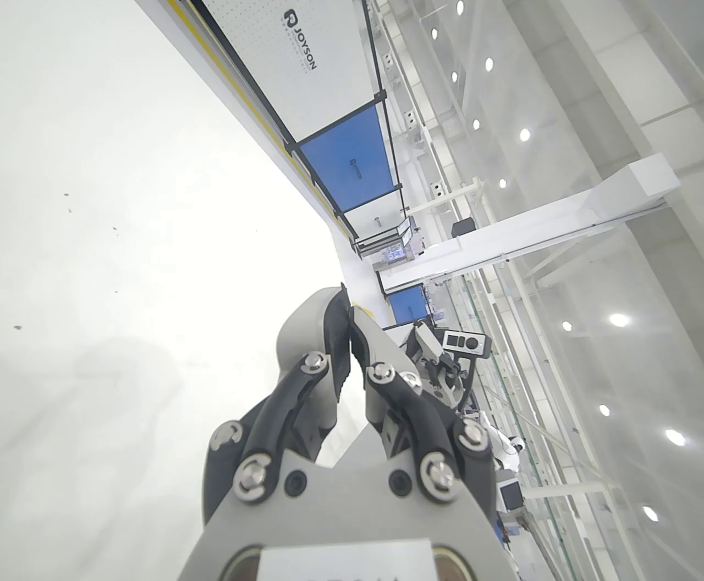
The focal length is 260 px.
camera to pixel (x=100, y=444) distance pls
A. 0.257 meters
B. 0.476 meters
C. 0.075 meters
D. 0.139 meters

D

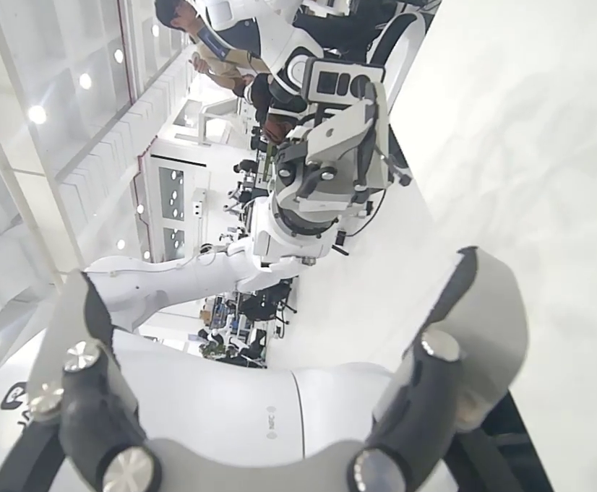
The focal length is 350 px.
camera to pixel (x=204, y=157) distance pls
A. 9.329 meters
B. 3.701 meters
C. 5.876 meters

C

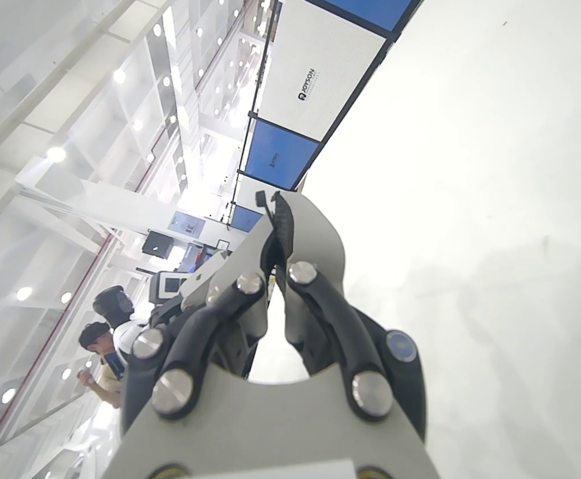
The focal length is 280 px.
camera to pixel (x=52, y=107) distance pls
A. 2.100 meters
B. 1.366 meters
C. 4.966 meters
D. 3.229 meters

C

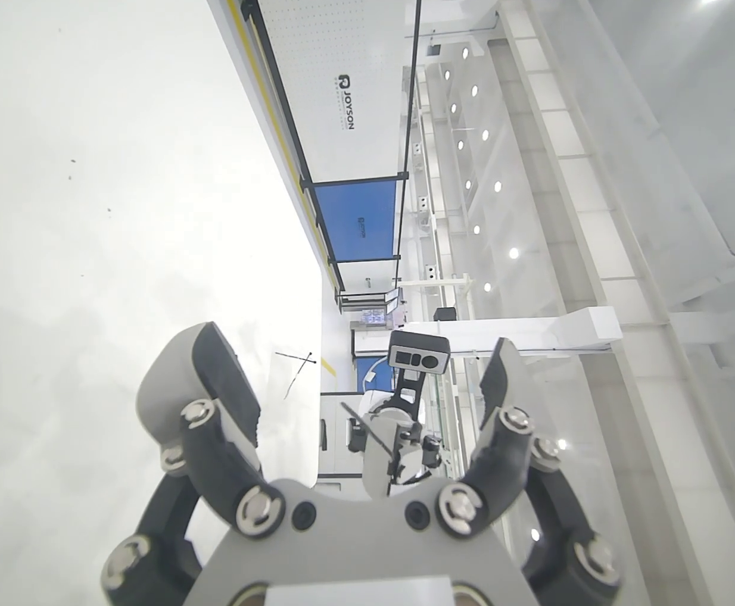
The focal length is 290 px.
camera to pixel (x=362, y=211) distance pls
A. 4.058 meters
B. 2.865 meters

B

